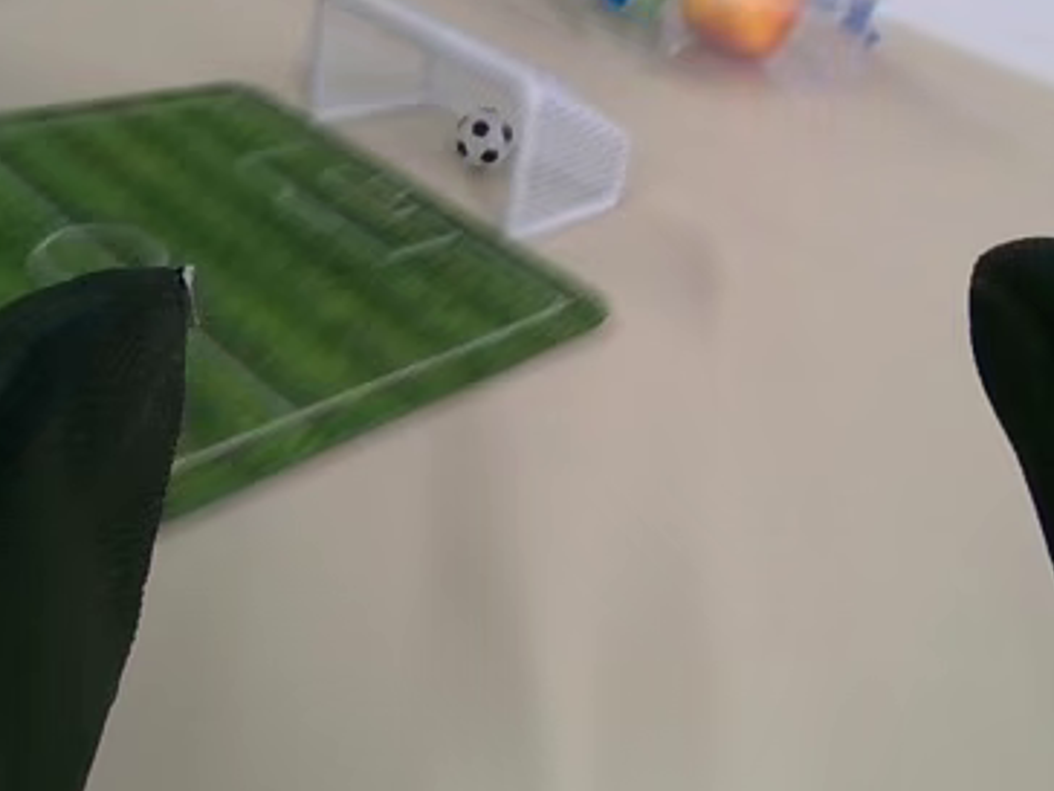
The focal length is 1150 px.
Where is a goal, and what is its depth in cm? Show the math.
Location: (467, 99)
Opposite edges: (313, 26), (613, 207)
Span in pixels = sqrt((613 - 313)^2 + (207 - 26)^2) = 350 px
Real span: about 13.5 cm
Distance = focal length * real span / span in pixels = 1150 * 13.5 / 350 = 44.4 cm
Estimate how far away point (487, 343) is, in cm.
33.7
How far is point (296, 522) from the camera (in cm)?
25.5
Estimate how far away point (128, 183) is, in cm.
37.8
